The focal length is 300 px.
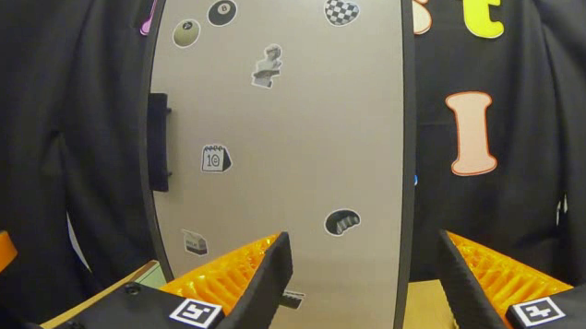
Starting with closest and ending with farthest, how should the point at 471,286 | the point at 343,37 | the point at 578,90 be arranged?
the point at 471,286
the point at 343,37
the point at 578,90

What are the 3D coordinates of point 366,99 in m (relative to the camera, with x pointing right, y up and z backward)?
(0.091, 0.091, -0.350)

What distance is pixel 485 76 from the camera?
0.780 metres

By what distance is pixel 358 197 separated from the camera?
375 mm

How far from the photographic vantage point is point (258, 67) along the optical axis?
1.215 ft

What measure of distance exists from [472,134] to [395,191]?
65.0cm

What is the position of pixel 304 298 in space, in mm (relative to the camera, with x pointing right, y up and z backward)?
(5, -238, -421)

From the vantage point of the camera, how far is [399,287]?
391 millimetres

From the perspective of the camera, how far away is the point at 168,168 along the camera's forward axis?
41.3cm

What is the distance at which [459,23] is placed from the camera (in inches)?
30.69

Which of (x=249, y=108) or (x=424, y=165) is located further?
(x=424, y=165)

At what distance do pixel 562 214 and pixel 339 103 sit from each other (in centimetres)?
98.1

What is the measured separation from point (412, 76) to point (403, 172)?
14.0cm

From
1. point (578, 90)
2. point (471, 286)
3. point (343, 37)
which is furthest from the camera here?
point (578, 90)

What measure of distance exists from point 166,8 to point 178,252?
1.412 feet

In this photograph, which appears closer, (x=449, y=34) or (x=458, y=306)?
(x=458, y=306)

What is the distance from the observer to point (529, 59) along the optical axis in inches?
27.74

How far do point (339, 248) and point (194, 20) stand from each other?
0.426m

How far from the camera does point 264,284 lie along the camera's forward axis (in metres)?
0.115

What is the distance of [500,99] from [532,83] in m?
0.140

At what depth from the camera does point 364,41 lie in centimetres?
33.6

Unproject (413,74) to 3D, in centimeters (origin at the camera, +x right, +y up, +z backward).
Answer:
(14.9, 12.7, -32.9)

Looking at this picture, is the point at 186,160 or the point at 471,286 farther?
the point at 186,160
